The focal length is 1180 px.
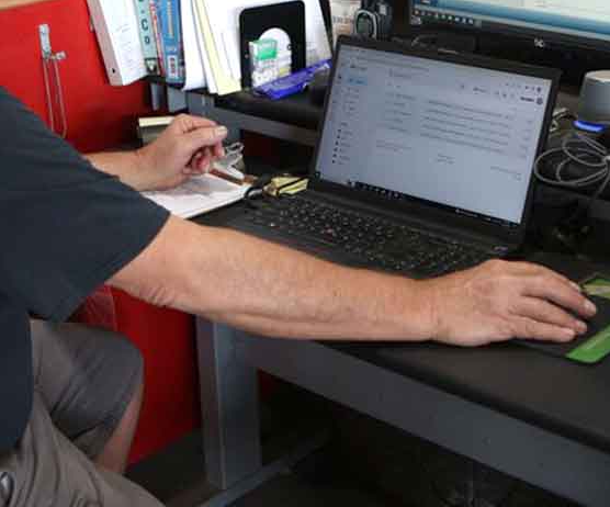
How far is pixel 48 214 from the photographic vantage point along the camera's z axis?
46.6 inches

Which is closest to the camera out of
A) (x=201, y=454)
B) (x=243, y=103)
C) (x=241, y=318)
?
(x=241, y=318)

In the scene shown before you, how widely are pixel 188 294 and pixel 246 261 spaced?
77 millimetres

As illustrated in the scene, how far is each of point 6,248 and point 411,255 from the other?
1.95 feet

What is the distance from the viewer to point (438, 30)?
6.58ft

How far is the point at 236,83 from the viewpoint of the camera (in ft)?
6.66

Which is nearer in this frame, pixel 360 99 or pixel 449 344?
pixel 449 344

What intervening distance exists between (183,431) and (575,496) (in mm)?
945

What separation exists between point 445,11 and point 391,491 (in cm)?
97

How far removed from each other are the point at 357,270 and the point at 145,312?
82 centimetres

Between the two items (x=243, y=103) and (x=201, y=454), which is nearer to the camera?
(x=243, y=103)

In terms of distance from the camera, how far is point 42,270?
120 cm

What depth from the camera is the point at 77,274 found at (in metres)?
1.21

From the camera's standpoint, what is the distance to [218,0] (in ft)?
6.57

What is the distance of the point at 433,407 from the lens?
1792mm

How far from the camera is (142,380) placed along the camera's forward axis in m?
1.83

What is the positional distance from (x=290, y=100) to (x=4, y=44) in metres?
0.50

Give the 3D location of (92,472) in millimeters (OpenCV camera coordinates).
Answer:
(-263, 270, 1468)

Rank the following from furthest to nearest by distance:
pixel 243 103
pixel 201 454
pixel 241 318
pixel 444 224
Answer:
pixel 201 454 > pixel 243 103 > pixel 444 224 > pixel 241 318

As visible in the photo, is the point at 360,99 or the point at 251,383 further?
the point at 251,383

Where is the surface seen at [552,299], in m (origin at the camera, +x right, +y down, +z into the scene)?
(0.29, 0.05, 1.41)

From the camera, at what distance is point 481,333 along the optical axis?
4.51 ft

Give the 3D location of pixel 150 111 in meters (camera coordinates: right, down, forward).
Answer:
(-0.29, -0.27, 2.21)
